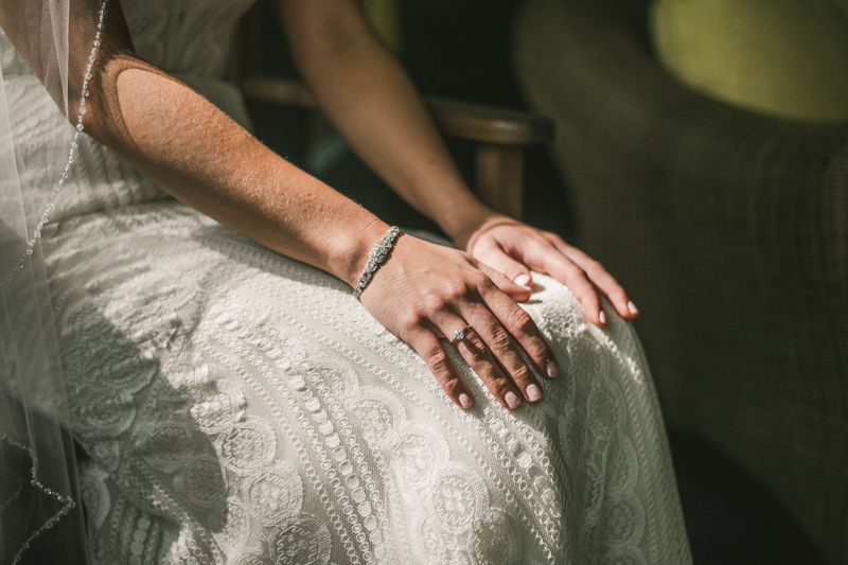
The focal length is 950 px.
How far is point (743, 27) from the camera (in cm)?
119.0
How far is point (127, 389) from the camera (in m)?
0.629
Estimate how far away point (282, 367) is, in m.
0.631
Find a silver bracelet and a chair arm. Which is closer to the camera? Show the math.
Silver bracelet: at (376, 259), depth ~ 68.7 cm
Chair arm: at (438, 109), depth ~ 90.8 cm
Comparison: 68.7 < 90.8
Closer to the camera: silver bracelet
